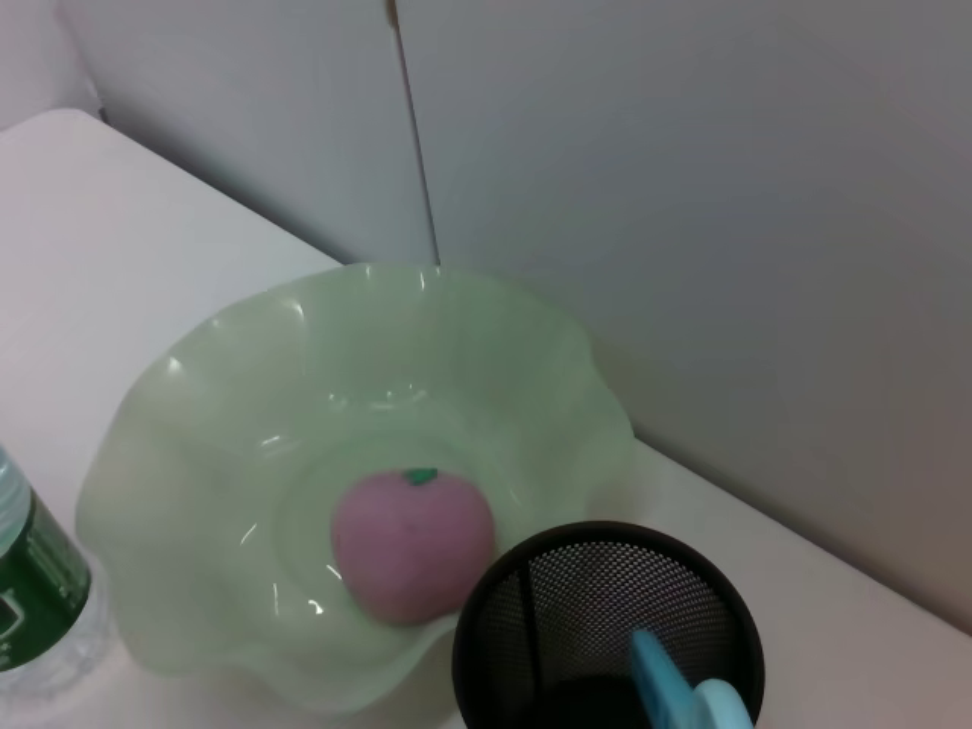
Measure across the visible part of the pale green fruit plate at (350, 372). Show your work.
Real span ≈ 21.5 cm
Edges: (132, 652), (530, 295)
Apparent span = √((530 − 132)² + (652 − 295)²) = 535 px
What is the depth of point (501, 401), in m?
0.428
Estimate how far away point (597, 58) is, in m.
0.306
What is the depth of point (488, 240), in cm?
41.9
